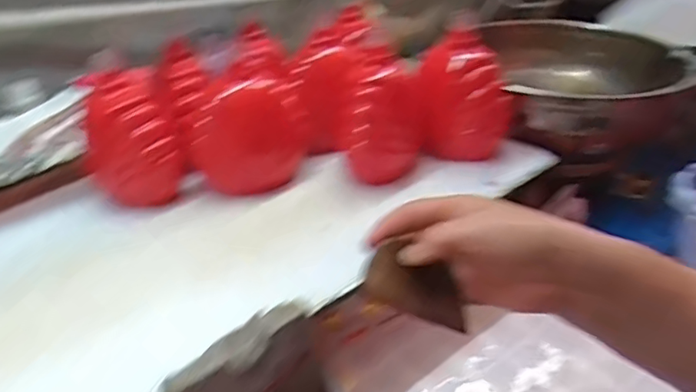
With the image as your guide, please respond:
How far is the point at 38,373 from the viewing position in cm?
49.1

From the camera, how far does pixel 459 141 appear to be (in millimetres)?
731

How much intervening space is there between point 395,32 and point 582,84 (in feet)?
1.24

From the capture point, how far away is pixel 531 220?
1.163 ft

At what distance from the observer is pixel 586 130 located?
724 mm

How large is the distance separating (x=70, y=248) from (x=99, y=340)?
0.10 metres

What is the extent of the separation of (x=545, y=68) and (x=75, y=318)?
2.832 ft

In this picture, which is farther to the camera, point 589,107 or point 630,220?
point 630,220

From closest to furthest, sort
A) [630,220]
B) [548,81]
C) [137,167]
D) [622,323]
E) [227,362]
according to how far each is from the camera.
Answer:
1. [622,323]
2. [227,362]
3. [137,167]
4. [630,220]
5. [548,81]

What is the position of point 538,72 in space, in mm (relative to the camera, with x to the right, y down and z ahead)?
(354, -230, 1051)

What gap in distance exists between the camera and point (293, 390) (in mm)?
531

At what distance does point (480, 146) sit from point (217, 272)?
0.38 meters

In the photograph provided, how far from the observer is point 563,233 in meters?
0.35

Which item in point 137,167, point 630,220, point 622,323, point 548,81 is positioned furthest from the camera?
point 548,81

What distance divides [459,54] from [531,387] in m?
0.38

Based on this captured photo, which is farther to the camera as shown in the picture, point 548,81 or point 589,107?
point 548,81

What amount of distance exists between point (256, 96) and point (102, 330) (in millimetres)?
289

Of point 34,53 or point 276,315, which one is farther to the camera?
point 34,53

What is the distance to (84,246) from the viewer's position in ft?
1.84

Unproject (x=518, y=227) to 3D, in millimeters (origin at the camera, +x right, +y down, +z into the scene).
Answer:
(106, 19, 352)

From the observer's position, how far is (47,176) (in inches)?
27.02

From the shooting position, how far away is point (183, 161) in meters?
0.64

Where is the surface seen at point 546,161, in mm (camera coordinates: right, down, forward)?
(248, -43, 703)
